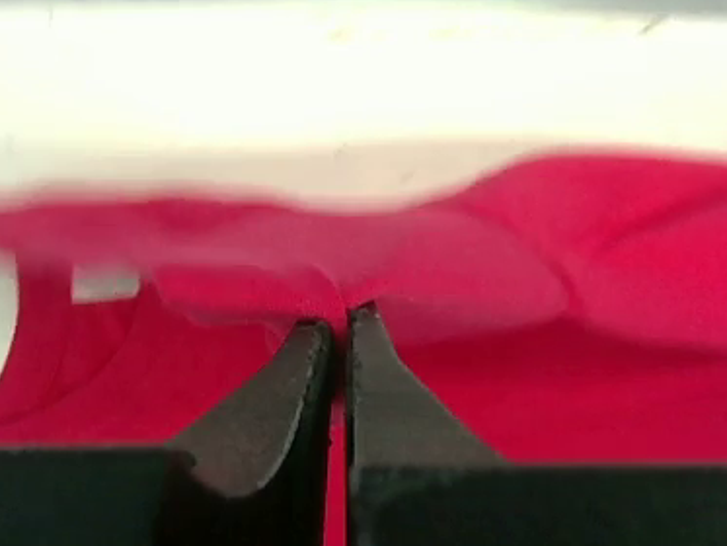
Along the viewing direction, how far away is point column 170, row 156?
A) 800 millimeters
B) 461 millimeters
B
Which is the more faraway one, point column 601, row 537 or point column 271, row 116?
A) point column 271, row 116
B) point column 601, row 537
A
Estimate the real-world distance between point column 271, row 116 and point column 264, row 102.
11 millimeters
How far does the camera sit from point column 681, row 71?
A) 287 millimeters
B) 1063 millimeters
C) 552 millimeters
C
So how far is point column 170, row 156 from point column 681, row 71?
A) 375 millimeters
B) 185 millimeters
A
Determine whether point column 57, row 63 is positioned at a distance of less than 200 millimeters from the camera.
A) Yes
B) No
B
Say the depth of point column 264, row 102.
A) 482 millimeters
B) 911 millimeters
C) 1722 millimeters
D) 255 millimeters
A
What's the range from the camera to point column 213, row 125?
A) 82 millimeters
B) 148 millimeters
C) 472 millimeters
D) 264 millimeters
C
